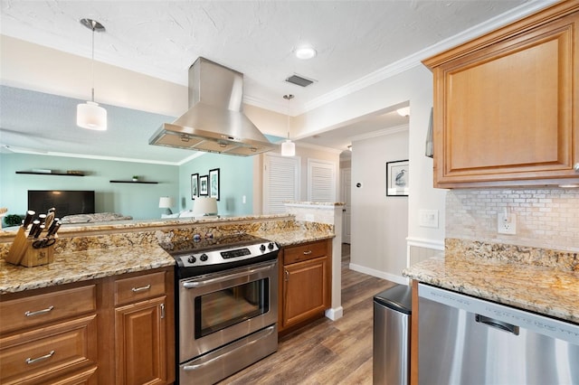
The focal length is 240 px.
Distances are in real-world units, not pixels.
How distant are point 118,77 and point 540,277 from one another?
3178 mm

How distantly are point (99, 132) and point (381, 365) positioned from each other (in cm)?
495

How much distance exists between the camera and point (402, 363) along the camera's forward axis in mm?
1332

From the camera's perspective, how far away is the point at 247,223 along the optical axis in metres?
2.47

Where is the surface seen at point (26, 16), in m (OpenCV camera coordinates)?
(-1.71, -1.14, 1.53)

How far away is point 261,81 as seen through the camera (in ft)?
8.11

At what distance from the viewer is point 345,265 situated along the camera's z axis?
178 inches

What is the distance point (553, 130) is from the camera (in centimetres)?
110

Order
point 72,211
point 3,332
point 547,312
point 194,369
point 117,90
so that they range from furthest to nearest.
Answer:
point 72,211, point 117,90, point 194,369, point 3,332, point 547,312

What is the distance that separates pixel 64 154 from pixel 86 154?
1.41 feet

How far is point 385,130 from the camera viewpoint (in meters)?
3.74

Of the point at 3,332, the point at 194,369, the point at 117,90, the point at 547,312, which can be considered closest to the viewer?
the point at 547,312

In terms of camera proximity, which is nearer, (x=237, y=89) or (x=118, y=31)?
(x=118, y=31)

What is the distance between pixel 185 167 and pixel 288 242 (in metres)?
6.46

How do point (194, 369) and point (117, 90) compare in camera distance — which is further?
point (117, 90)

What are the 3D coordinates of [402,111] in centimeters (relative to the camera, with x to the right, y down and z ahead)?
(133, -96, 279)

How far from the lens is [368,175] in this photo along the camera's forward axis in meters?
4.05

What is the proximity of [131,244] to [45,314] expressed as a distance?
711 mm

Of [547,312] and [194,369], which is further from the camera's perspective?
[194,369]

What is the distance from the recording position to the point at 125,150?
5.69 metres

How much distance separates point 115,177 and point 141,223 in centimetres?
629

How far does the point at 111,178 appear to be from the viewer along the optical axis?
6.77 meters

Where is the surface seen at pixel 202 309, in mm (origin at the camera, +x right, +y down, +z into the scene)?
(-594, 797, 1609)
